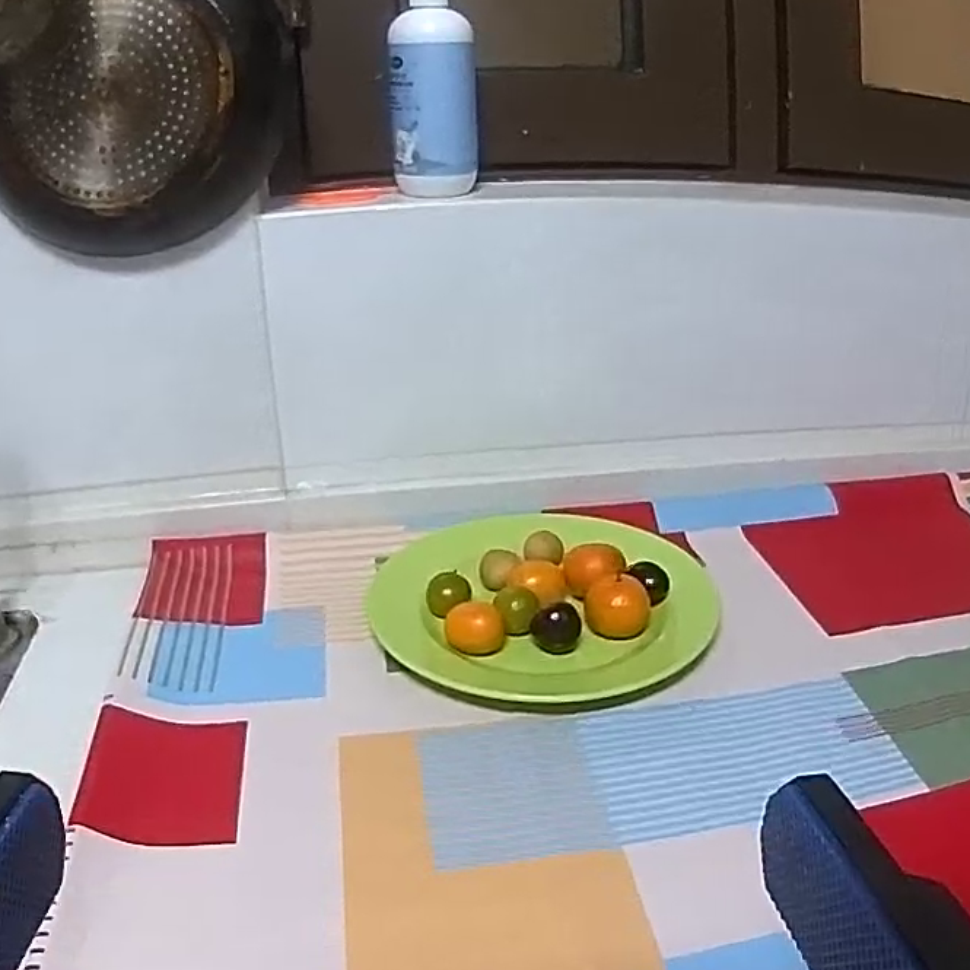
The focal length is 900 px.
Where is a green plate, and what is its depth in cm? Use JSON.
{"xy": [597, 671], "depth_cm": 49.3}
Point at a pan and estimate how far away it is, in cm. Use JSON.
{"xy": [134, 130], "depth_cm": 49.9}
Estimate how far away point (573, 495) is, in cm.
66.9
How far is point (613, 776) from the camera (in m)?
0.43
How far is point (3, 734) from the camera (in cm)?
48.2
